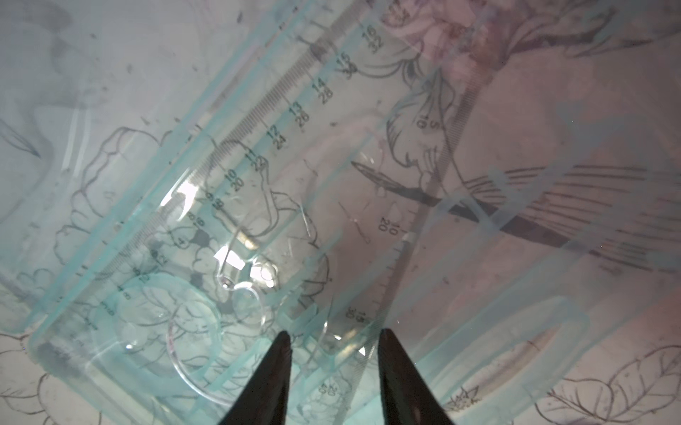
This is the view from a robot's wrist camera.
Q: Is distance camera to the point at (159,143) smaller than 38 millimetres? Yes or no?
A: no
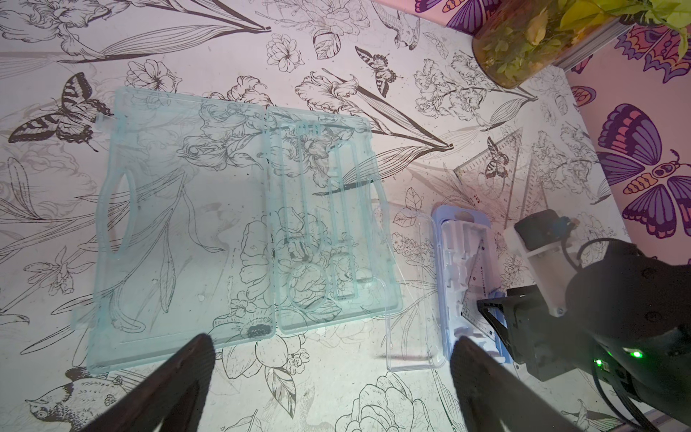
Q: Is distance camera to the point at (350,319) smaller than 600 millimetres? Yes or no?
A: yes
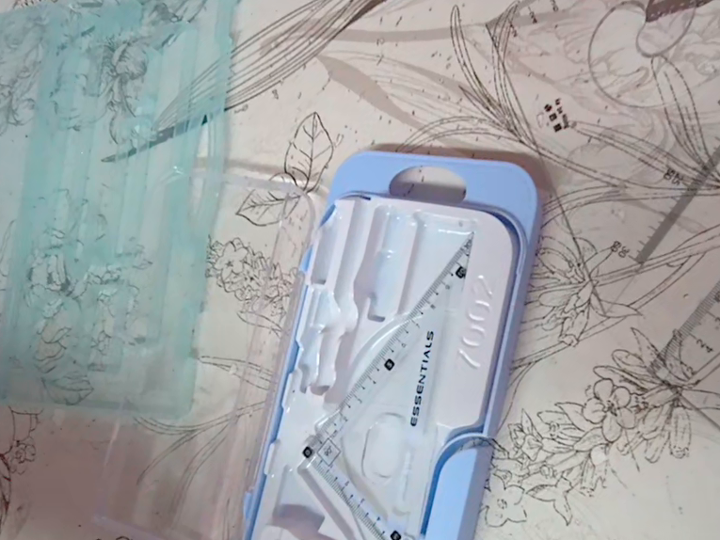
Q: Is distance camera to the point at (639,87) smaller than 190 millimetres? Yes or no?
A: no
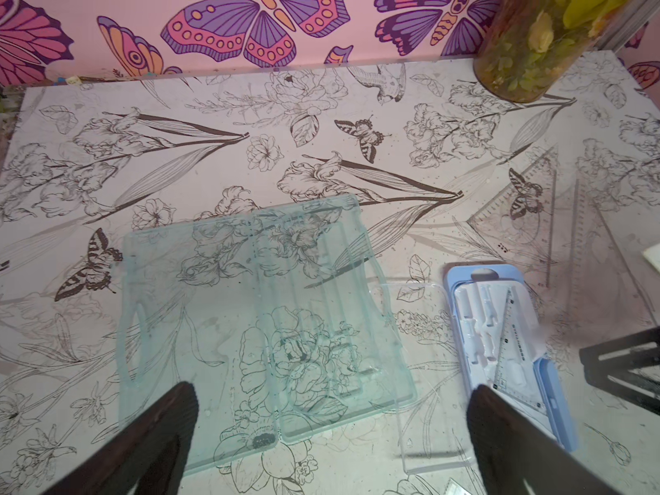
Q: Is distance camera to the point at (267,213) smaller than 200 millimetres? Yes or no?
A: no
